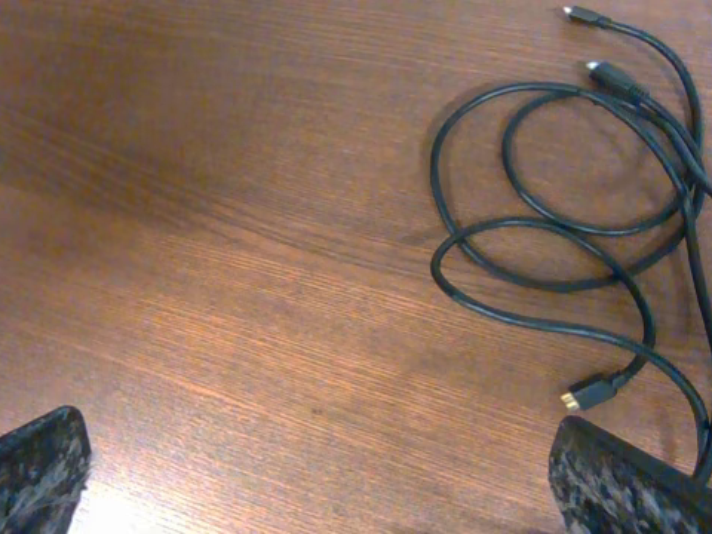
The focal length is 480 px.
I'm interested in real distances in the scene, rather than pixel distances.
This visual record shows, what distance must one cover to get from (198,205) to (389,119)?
15.7cm

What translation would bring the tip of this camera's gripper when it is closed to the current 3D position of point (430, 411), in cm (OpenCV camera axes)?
(5.1, 5.2, 19.4)

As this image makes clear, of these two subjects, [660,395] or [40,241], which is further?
[40,241]

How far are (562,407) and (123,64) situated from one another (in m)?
0.43

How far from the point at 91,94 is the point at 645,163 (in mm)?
436

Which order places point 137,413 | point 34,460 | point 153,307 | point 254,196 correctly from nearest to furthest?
point 34,460
point 137,413
point 153,307
point 254,196

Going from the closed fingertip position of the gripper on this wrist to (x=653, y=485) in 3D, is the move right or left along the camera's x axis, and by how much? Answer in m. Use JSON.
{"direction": "right", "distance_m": 0.049}

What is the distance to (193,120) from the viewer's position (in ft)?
1.25

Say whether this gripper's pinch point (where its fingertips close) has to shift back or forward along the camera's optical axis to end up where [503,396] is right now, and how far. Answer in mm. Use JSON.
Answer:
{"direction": "forward", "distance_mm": 193}

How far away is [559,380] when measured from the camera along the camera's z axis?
28.9 cm

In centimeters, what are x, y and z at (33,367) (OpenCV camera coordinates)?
(-22.4, 7.0, 32.0)

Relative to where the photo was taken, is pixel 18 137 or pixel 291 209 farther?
pixel 18 137

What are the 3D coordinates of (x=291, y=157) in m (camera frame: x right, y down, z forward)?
(-0.049, -0.082, 0.359)

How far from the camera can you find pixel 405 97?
0.37 m

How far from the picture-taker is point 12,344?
0.33 m

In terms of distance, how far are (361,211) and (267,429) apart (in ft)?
0.52

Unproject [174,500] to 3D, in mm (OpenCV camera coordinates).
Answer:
(-110, 141, 283)

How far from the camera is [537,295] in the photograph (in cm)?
30.7

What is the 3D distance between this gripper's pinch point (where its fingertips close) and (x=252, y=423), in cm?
21.8

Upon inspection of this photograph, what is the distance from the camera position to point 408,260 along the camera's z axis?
1.060 feet

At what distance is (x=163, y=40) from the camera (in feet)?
1.36

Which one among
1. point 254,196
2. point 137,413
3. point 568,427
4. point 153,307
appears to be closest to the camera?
point 568,427

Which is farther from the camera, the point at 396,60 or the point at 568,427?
the point at 396,60

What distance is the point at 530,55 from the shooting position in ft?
1.22

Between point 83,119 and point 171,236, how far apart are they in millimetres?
147

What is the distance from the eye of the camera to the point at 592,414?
0.924ft

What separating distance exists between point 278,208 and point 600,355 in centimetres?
22.8
